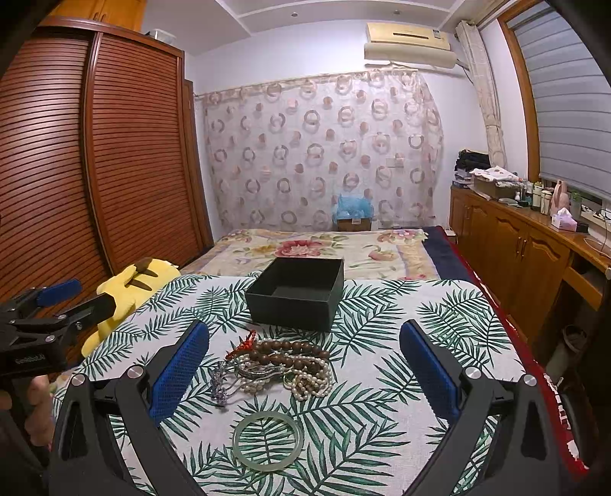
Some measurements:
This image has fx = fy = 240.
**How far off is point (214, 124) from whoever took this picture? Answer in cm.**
202 cm

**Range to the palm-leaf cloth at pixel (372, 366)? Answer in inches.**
10 in

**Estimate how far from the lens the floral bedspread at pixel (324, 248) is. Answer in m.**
1.34 m

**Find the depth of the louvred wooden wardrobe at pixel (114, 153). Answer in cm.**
71 cm

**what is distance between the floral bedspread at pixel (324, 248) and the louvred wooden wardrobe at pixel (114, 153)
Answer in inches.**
48 in

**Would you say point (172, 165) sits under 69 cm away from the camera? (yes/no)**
no

